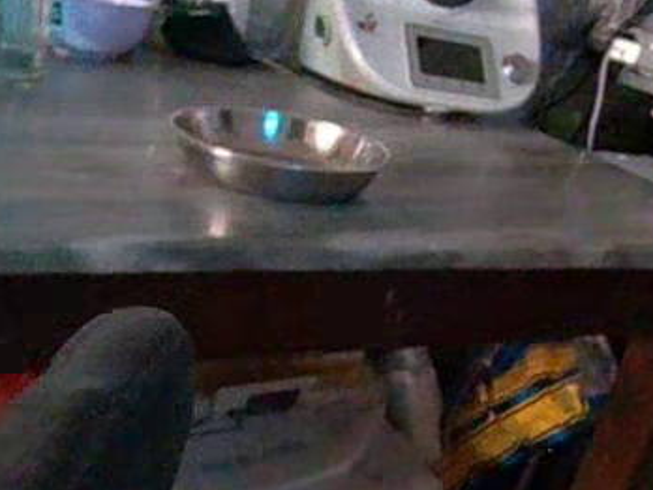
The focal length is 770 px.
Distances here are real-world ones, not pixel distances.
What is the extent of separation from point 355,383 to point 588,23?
0.629 meters

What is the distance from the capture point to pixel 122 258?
0.413m

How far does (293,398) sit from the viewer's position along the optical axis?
1013 mm

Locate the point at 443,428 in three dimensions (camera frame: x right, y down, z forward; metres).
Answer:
(0.181, 0.283, 1.142)

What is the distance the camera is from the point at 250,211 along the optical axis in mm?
470

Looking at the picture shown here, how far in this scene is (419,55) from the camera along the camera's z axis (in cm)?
87.1

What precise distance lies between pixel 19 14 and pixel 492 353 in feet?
2.495

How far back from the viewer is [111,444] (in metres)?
0.072

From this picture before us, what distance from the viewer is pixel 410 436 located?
1112mm

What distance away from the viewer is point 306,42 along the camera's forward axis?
1003 mm

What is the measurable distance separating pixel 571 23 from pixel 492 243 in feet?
2.526

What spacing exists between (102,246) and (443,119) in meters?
0.569

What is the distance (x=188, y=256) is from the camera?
1.395 ft

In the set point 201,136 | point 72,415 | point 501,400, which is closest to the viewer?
point 72,415

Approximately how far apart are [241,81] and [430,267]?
456 millimetres

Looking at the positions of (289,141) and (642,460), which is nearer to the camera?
(289,141)

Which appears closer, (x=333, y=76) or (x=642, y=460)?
(x=642, y=460)

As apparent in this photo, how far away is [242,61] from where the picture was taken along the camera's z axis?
98.3 centimetres

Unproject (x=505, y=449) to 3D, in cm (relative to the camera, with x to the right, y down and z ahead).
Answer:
(25.9, 29.6, 106.5)

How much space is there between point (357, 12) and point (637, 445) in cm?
54.4

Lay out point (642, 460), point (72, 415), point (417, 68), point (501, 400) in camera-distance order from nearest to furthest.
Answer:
1. point (72, 415)
2. point (642, 460)
3. point (417, 68)
4. point (501, 400)

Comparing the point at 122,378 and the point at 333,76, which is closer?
the point at 122,378

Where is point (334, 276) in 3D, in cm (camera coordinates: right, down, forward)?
(0.6, 2.0, 46.4)
